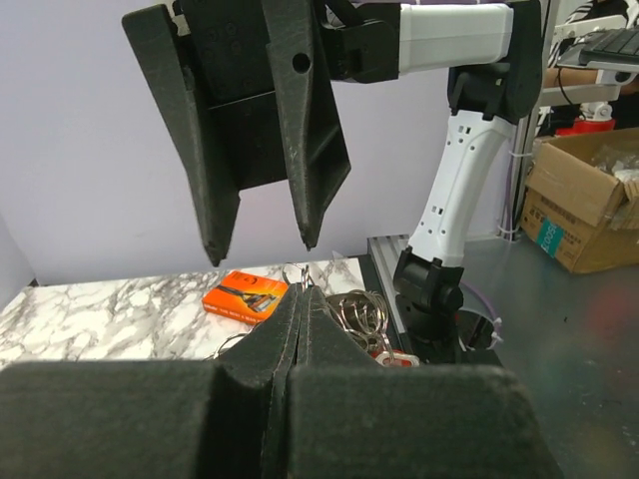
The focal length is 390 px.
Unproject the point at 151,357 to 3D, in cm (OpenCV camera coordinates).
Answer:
(-27.0, 17.9, 61.3)

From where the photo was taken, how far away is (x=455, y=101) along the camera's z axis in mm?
470

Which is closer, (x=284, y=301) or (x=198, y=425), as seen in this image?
(x=198, y=425)

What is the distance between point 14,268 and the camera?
2.663ft

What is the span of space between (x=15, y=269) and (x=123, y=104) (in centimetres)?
43.6

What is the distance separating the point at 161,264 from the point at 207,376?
89.6 cm

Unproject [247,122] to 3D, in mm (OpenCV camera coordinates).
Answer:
(-40, -65, 209)

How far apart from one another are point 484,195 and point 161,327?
67.7cm

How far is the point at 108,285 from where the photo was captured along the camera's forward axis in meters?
0.799

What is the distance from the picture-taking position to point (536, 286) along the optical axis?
0.689 metres

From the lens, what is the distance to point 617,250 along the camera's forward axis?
68.1 centimetres

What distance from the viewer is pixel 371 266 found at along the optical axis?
79.8cm

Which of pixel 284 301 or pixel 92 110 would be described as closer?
pixel 284 301

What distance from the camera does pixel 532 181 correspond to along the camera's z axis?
760 millimetres

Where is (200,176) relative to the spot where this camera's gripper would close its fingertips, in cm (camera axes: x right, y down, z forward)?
(-4.6, -4.8, 2.0)

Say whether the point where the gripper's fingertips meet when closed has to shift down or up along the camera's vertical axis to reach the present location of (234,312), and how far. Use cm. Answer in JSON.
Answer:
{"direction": "down", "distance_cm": 9.9}

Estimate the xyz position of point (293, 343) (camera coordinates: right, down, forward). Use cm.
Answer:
(-0.7, 2.3, 8.9)

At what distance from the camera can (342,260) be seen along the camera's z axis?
2.678ft

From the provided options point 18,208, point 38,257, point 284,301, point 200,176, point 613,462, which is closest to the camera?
point 284,301

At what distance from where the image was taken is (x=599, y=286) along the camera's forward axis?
67.2cm

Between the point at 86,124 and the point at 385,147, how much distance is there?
562 millimetres

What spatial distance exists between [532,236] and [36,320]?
0.976 m

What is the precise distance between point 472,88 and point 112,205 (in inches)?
27.53

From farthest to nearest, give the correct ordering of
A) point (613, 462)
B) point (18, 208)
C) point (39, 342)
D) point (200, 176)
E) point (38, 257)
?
point (38, 257)
point (18, 208)
point (39, 342)
point (613, 462)
point (200, 176)

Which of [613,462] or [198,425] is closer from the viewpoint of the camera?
[198,425]

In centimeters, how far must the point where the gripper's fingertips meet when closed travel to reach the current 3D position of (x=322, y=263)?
66.8

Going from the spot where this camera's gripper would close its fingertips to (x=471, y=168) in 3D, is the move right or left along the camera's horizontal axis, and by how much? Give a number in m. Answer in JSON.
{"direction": "right", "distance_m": 0.189}
